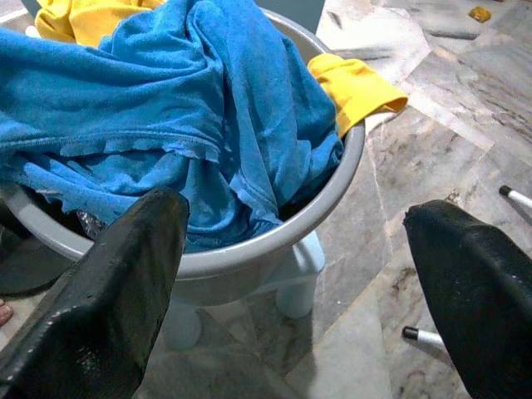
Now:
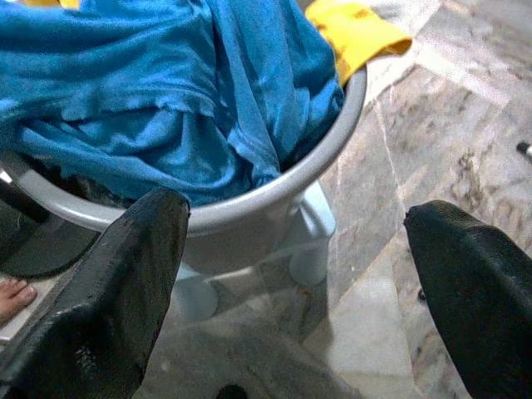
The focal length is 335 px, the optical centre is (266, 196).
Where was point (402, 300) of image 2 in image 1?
[387, 337]
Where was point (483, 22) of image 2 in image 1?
[469, 70]
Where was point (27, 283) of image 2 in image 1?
[4, 301]
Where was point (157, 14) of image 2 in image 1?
[172, 65]
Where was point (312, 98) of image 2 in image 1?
[313, 150]
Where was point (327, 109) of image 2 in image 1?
[327, 160]
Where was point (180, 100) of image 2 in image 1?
[188, 147]
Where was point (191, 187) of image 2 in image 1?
[191, 228]
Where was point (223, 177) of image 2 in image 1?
[222, 220]
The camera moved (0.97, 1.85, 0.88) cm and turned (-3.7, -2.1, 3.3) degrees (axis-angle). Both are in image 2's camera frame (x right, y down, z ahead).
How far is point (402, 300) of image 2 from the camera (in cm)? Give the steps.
Same point in image 1: (387, 337)
Lens distortion: small
With the camera's turn undone = (387, 337) rotated by (3.7, 2.1, -3.3) degrees = (405, 307)
Shift in y = 307 - 300 = 7 px, too small to triangulate
Depth ≈ 78.6 cm
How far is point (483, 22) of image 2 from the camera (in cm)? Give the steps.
Same point in image 1: (469, 70)
Lens distortion: small
With the camera's turn undone = (469, 70) rotated by (3.7, 2.1, -3.3) degrees = (484, 29)
Shift in y = 29 - 22 = 7 px, too small to triangulate
Depth ≈ 119.7 cm
